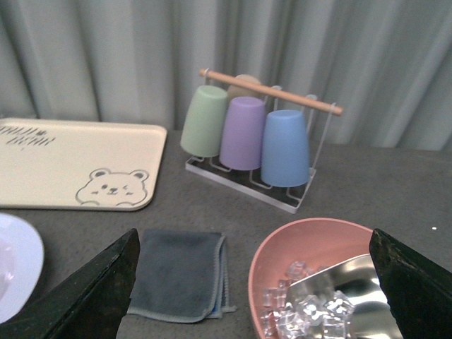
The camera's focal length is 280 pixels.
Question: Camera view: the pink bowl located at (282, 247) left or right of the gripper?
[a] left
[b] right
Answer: b

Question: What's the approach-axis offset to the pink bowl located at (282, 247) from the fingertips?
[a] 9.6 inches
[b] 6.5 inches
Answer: b

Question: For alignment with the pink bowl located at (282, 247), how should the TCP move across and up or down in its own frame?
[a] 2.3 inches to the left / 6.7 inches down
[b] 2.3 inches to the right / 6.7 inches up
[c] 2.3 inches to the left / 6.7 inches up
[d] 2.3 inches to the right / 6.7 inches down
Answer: d

